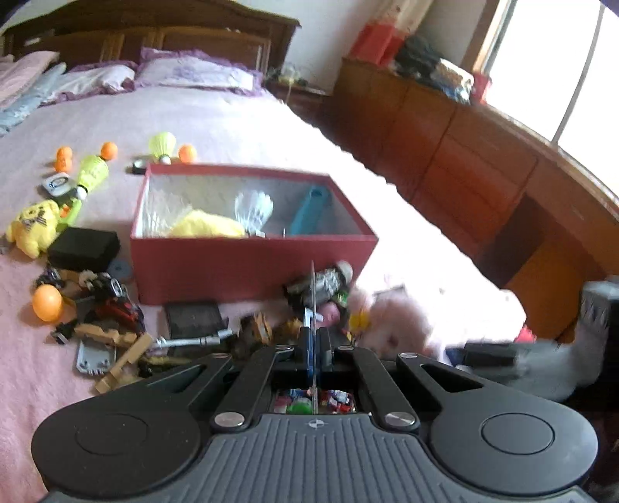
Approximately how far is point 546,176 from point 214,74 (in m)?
1.703

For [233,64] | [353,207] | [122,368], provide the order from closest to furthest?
[122,368] < [353,207] < [233,64]

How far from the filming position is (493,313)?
0.463 metres

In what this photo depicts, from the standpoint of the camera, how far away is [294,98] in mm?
1584

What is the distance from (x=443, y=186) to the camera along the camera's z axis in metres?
1.339

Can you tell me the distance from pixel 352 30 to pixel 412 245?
81.01 inches

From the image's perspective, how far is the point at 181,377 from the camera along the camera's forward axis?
0.077 metres

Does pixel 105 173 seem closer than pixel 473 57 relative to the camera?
Yes

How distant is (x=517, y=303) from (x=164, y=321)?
0.629 meters

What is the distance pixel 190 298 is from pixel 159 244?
8.2 centimetres

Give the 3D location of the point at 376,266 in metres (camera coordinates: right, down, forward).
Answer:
(0.098, 0.000, 0.464)

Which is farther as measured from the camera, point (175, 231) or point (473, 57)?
point (473, 57)

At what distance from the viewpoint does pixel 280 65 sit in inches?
63.55

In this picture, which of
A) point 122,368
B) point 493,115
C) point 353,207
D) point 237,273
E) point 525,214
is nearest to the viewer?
point 122,368

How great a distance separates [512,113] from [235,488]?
6.873 ft

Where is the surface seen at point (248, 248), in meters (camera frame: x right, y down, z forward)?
(-0.066, -0.017, 0.277)

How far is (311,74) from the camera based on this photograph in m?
1.657

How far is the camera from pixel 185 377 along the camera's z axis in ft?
0.255

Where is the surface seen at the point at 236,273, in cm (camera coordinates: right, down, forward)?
(-8.3, 0.8, 29.5)

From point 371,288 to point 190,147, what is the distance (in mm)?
468

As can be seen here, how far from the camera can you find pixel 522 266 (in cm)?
133.2

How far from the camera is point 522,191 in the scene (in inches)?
39.11

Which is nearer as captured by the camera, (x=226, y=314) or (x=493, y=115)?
(x=226, y=314)
